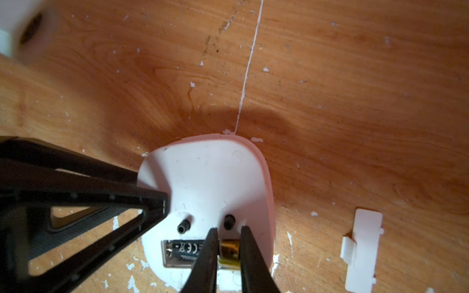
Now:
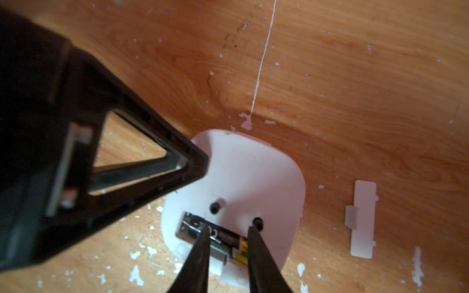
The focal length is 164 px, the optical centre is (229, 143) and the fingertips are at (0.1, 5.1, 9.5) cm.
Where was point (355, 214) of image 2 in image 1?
[352, 247]
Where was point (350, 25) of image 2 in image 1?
[362, 11]
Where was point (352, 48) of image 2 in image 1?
[363, 42]
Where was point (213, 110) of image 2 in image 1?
[195, 127]
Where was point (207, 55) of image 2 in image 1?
[186, 64]
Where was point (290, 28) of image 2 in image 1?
[281, 22]
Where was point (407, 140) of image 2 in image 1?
[431, 162]
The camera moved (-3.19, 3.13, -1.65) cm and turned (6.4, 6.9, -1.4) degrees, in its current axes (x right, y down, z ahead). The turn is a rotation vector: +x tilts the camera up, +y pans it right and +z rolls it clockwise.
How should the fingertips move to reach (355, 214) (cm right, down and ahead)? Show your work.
Match in image 1: (352, 247)
Lens distortion: small
Without the rotation = (352, 247) rotated by (-6.4, -6.9, 1.4) degrees = (329, 268)
Parallax in y = 268 - 214 = 54 px
Pixels from centre = 268 - 143 = 125 px
Depth = (focal length · move down - pixels from centre · move ahead) / parallax = (164 · 3.13 - 125 · (-1.65)) / 54 = (513.32 - (-206.25)) / 54 = 719.57 / 54 = 13.3 cm
Right of the camera ≈ 10.2 cm
Down from the camera ≈ 5.4 cm
Offset = (right, down, depth) - fingertips = (10.2, 5.4, 13.3) - (0.1, 5.1, 9.5) = (10.1, 0.3, 3.8) cm
Would the fingertips close on that exact spot? no
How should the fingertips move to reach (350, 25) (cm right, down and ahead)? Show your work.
Match in image 1: (362, 11)
Lens distortion: small, but non-square pixels can throw off triangulation
Depth by eye ≈ 15.7 cm
Right of the camera ≈ 11.6 cm
Down from the camera ≈ -10.5 cm
Offset = (right, down, depth) - fingertips = (11.6, -10.5, 15.7) - (0.1, 5.1, 9.5) = (11.5, -15.6, 6.2) cm
Would the fingertips close on that exact spot? no
